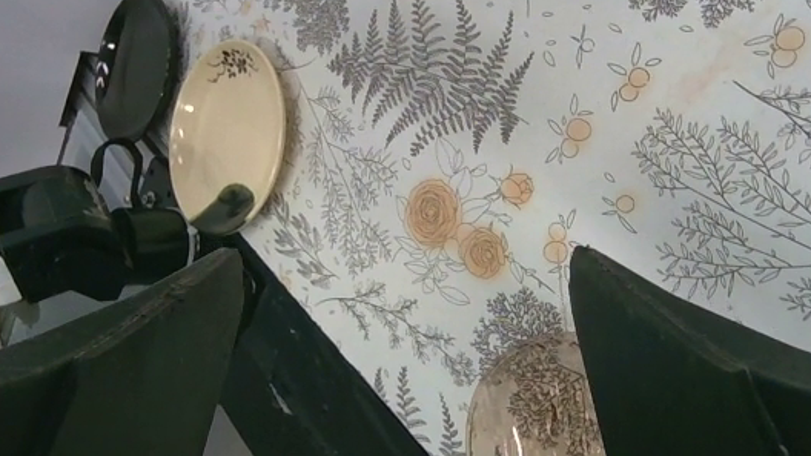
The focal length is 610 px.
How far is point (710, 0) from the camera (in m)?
0.26
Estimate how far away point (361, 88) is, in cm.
39.2
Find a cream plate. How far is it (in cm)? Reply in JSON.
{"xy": [231, 117], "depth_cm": 48.0}
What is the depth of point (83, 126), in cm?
67.5
